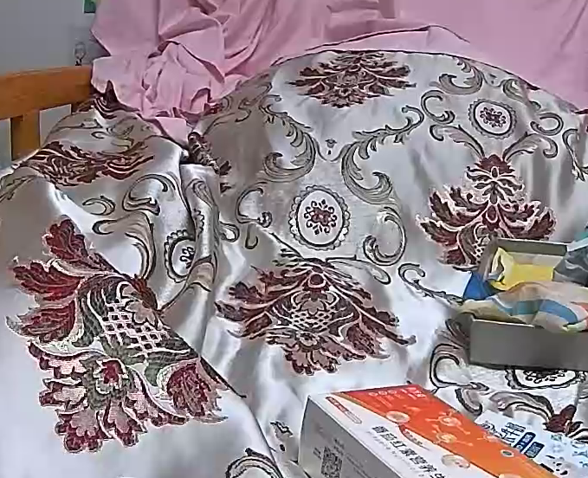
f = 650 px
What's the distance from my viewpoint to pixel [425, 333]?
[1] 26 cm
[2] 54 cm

2

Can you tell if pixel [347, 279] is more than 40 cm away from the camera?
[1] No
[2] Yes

2

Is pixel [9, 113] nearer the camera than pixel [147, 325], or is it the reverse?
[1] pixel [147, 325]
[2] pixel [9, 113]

1

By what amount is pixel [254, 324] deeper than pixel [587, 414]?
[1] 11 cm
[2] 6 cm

1

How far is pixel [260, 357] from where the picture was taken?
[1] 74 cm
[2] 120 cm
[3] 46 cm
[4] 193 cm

3

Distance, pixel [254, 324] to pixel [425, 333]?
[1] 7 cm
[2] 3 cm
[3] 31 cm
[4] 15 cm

4

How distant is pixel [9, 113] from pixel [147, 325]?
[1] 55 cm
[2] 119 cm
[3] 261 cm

1

